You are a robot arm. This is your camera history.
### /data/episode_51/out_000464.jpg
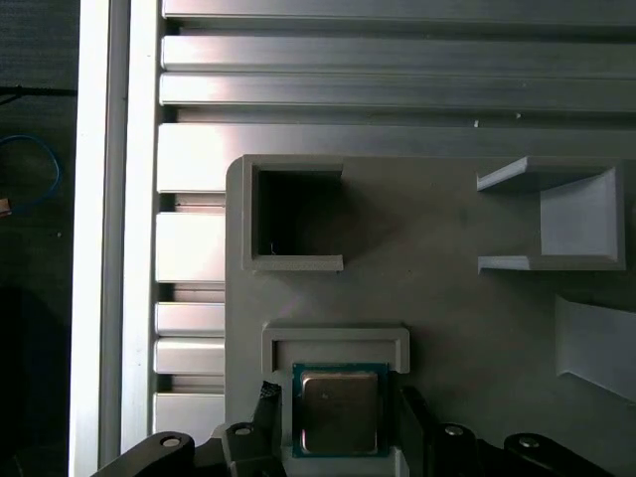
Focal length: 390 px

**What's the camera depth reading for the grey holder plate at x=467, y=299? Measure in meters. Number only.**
0.167

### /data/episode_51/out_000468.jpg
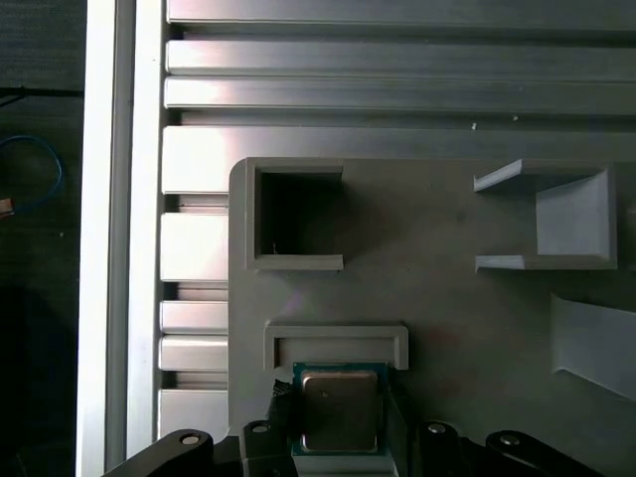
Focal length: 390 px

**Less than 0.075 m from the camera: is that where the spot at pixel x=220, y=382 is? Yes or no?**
No.

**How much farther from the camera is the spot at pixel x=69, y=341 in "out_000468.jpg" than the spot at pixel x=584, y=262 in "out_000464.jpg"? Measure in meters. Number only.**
0.896

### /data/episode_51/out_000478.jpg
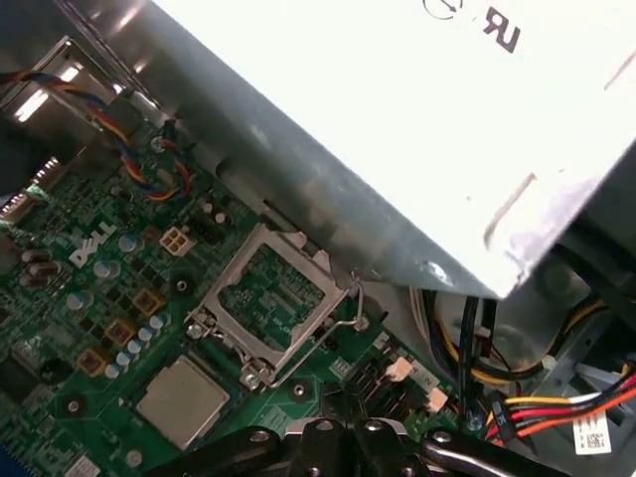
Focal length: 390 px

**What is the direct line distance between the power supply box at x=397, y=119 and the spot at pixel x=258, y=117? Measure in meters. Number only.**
0.025

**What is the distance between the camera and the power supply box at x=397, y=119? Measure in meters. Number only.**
0.054

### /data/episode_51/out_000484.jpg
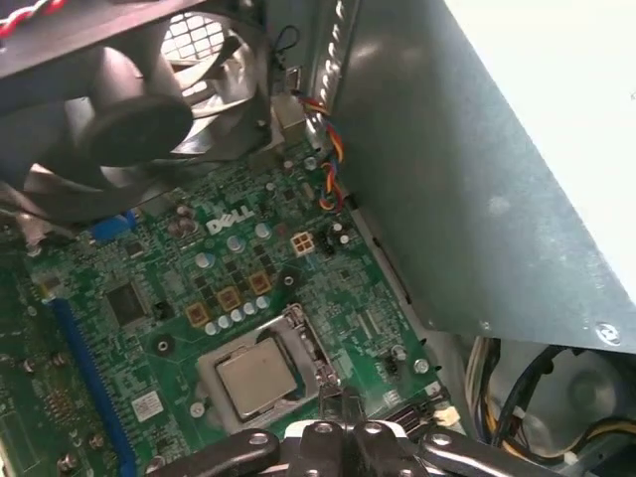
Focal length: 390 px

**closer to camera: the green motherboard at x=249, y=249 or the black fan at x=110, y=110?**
black fan

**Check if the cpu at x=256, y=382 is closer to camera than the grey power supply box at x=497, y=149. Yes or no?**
No.

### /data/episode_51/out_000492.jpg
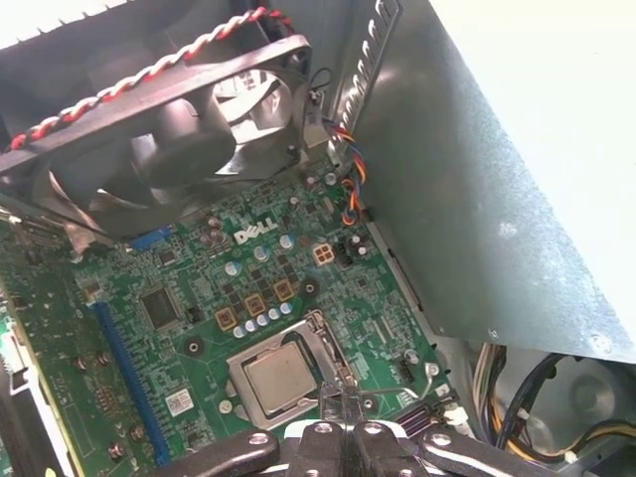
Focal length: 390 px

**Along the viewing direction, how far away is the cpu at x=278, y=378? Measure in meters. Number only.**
0.223

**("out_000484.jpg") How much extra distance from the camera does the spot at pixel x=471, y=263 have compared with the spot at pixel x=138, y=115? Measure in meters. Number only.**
0.030

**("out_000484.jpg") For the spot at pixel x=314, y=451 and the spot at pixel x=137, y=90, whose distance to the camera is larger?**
spot at pixel x=137, y=90

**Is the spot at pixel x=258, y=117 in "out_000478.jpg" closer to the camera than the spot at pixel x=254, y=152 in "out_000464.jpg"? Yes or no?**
Yes.

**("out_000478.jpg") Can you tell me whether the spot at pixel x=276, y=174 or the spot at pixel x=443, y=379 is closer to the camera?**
spot at pixel x=276, y=174

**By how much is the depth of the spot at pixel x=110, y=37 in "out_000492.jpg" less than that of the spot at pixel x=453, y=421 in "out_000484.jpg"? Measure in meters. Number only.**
0.097

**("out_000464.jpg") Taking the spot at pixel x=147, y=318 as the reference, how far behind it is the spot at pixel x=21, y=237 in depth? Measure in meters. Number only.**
0.857

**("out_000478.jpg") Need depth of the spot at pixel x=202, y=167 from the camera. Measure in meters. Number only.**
0.198

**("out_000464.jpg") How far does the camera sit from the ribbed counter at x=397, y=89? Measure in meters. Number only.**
0.176

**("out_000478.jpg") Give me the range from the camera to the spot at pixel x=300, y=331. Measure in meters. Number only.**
0.176

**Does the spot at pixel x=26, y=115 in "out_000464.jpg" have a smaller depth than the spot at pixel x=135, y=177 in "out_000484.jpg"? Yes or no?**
No.

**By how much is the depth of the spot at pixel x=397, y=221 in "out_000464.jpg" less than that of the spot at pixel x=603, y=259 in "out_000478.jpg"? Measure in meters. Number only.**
0.041

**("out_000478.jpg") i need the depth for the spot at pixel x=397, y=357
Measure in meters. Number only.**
0.187

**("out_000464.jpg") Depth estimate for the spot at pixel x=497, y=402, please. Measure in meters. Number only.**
0.166

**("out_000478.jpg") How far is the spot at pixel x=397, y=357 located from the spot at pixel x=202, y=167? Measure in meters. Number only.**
0.134

